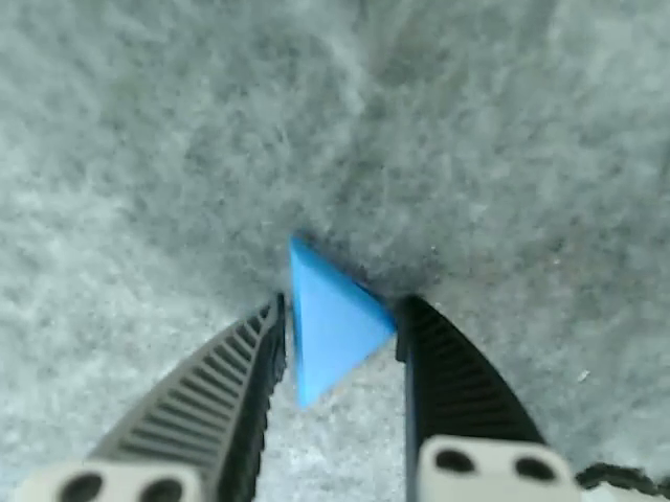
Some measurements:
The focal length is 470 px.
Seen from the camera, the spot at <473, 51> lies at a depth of 8.8 centimeters.
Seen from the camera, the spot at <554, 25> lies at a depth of 8.7 centimeters.
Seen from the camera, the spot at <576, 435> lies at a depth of 16.0 centimeters.
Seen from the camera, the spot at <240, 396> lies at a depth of 8.8 centimeters.
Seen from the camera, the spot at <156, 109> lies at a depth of 8.7 centimeters.
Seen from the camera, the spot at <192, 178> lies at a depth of 9.4 centimeters.
